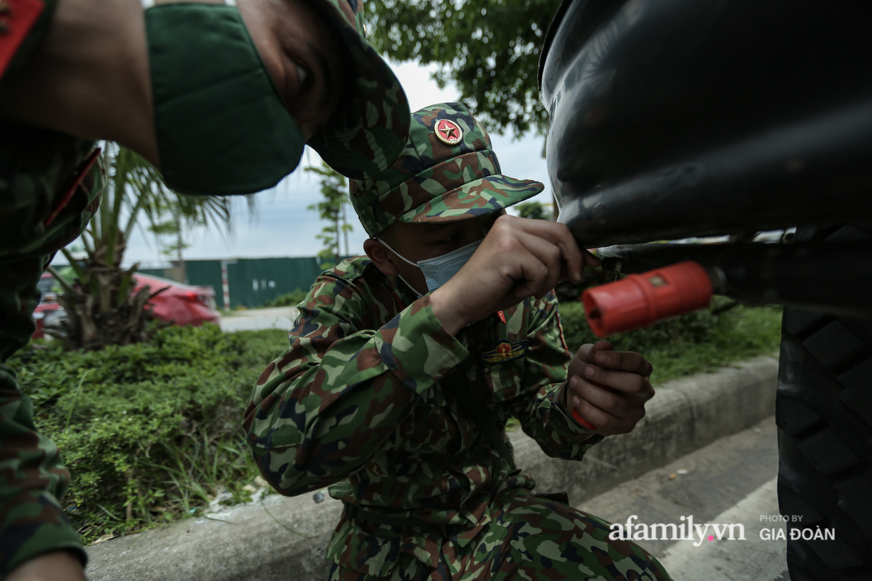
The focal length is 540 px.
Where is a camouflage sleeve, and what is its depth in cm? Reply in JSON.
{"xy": [343, 384], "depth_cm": 61.0}
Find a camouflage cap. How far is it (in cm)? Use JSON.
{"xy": [439, 174], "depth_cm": 79.5}
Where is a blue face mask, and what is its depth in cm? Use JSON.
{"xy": [439, 265], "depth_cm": 79.6}
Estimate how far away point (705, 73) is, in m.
0.392
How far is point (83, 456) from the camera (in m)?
0.973
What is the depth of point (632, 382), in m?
0.674
